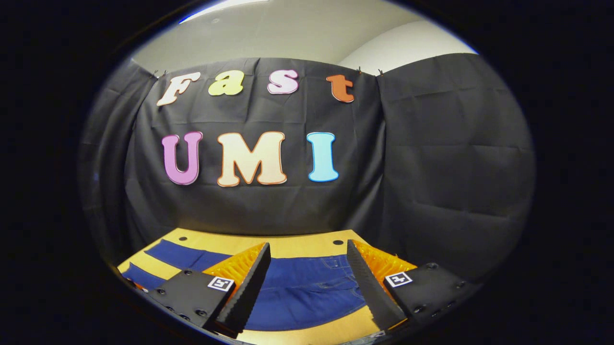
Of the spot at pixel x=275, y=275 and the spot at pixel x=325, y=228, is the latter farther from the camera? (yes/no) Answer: yes
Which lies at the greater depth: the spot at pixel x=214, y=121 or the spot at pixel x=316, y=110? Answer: spot at pixel x=316, y=110
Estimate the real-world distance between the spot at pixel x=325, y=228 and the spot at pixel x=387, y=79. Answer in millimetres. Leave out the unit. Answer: 1259
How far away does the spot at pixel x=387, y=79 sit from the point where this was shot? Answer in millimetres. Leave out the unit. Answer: 800
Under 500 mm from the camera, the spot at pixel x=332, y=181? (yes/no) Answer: no
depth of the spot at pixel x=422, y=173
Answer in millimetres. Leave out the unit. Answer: 683
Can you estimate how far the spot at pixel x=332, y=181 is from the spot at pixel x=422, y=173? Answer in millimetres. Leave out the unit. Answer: 530
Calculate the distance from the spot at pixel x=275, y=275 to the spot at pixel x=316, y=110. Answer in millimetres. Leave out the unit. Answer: 895
